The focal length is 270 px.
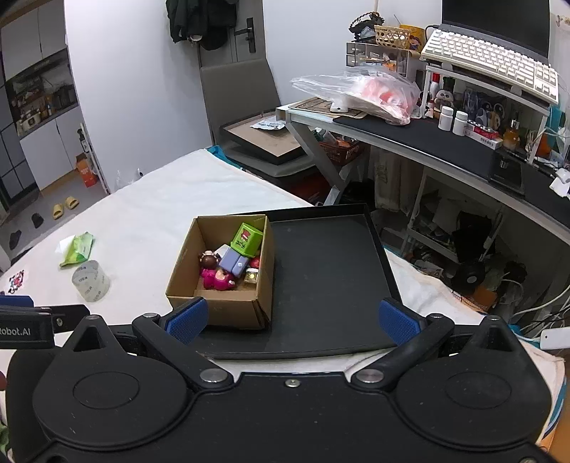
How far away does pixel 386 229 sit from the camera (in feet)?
3.635

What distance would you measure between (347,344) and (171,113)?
178.6cm

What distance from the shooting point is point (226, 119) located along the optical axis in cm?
102.3

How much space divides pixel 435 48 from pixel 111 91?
1.696 meters

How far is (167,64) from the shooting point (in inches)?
52.71

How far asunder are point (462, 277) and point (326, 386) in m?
0.825

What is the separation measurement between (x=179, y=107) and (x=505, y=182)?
1.855 metres

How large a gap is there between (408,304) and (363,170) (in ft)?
2.362

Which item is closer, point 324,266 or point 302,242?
point 324,266

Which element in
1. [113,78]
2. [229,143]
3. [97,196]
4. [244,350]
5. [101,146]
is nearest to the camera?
[244,350]

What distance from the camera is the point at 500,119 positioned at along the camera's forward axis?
0.493 meters

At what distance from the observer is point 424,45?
57.5cm

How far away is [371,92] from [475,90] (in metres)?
0.335

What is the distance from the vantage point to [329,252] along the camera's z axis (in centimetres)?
53.5

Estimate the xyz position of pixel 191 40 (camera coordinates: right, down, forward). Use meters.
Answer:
(-0.579, -1.108, 1.133)

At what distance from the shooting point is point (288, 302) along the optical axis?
0.454 meters

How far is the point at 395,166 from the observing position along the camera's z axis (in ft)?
2.488

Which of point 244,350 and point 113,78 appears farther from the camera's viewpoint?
point 113,78

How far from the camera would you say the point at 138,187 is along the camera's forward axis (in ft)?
2.618

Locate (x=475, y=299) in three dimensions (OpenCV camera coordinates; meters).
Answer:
(0.596, 0.213, 0.703)

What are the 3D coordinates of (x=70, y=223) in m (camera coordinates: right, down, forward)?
(-0.775, -0.039, 0.680)

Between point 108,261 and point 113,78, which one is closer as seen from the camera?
point 108,261

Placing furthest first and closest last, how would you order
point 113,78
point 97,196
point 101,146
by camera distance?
point 97,196 > point 101,146 > point 113,78
